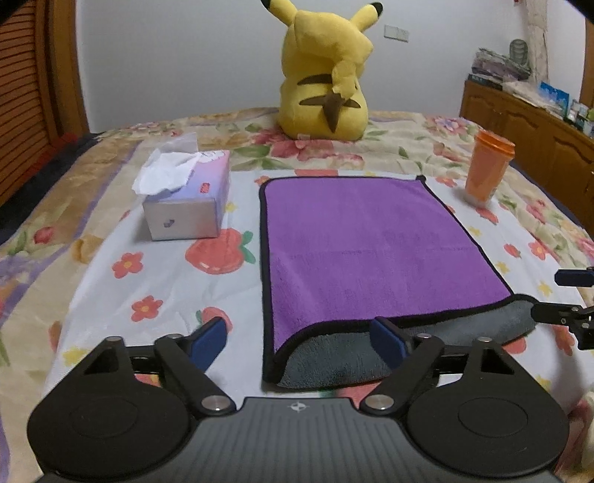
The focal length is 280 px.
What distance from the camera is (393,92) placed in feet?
4.821

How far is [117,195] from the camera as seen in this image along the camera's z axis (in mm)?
408

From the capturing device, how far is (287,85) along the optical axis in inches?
24.31

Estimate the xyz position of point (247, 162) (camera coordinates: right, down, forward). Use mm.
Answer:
(-105, -190, 527)

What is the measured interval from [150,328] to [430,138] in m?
0.895

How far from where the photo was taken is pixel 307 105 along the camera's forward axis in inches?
22.85

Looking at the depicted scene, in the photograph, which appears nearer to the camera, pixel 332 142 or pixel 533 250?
pixel 533 250

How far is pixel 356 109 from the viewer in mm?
603

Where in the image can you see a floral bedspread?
(46, 263)

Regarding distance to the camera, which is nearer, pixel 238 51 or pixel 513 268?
pixel 513 268

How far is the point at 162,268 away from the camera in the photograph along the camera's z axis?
0.275 m

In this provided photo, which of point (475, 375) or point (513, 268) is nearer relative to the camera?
point (475, 375)

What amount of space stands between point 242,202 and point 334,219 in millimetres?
132

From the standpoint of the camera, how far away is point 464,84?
140.6 centimetres

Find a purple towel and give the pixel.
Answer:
(371, 237)

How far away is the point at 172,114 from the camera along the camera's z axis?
1.375m

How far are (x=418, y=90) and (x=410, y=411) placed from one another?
1958 millimetres

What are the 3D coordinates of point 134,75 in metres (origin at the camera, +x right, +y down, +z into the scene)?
(-0.972, -1.070, 1.141)

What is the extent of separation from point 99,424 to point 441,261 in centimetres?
33.9
